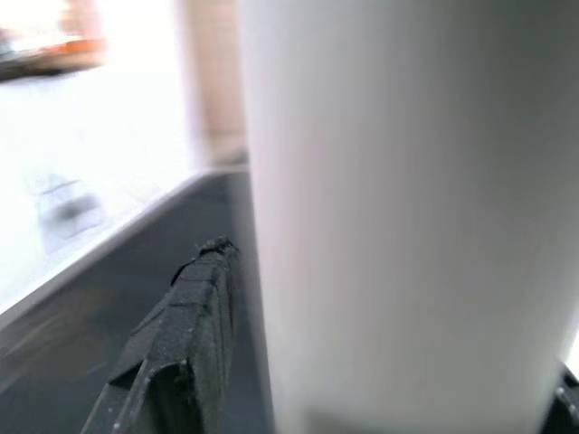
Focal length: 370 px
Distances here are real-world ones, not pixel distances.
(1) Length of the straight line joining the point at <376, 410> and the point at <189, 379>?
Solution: around 3 centimetres
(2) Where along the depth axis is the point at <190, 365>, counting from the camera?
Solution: around 6 centimetres
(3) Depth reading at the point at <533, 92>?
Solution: around 4 centimetres
